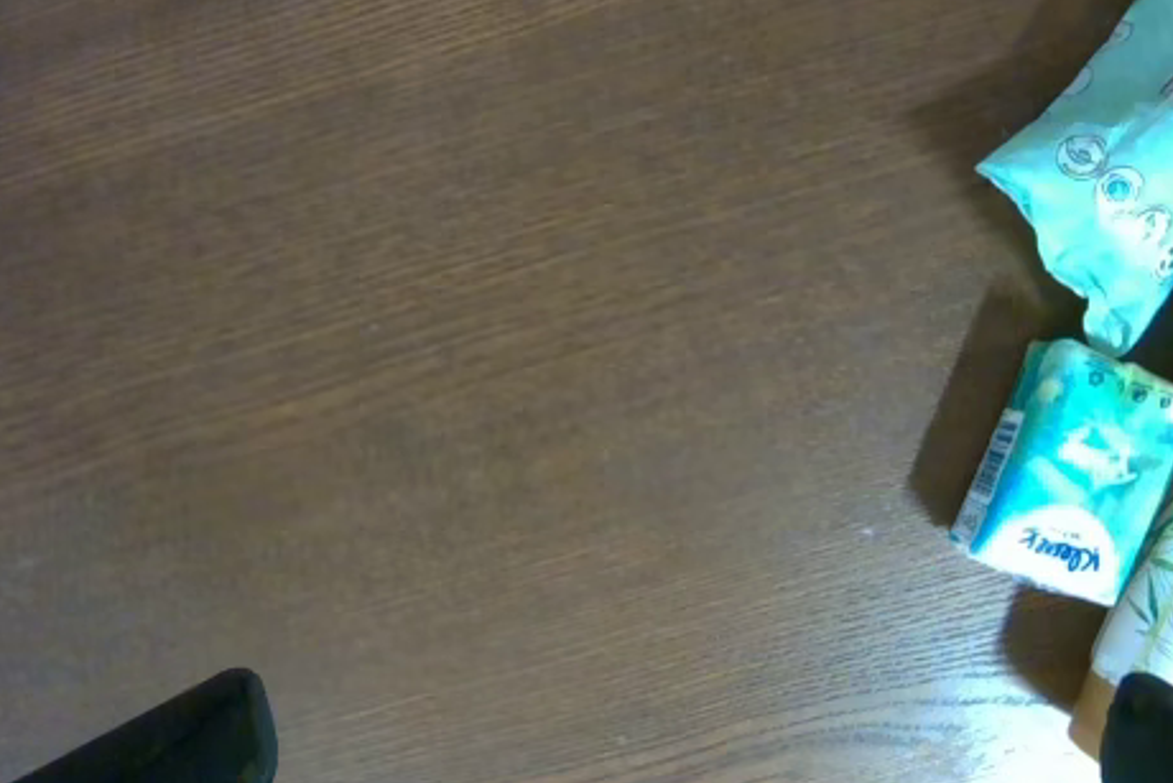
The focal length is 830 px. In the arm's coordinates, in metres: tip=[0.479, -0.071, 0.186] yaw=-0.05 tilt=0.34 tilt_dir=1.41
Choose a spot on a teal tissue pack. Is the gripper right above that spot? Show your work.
Teal tissue pack: pixel (1090, 434)
Going straight down, the gripper lands at: (659, 464)
Offset right in the image ~ 0.135 m
Offset up in the image ~ 0.015 m
Image right, in the arm's axes = (cos(yaw), sin(yaw)) = (cos(-0.05), sin(-0.05)) = (0.999, -0.050)
Image up, in the arm's axes = (-sin(yaw), cos(yaw)) = (0.050, 0.999)
Move = offset right * image right + offset up * image up = 0.135 * (0.999, -0.050) + 0.015 * (0.050, 0.999) = (0.136, 0.008) m
New position = tip + move = (0.479, -0.071) + (0.136, 0.008) = (0.615, -0.063) m
Distance to move = sqrt(0.136**2 + 0.008**2) = 0.136 m
Lined up (within 0.02 m)? 0.136 >= 0.02, so no
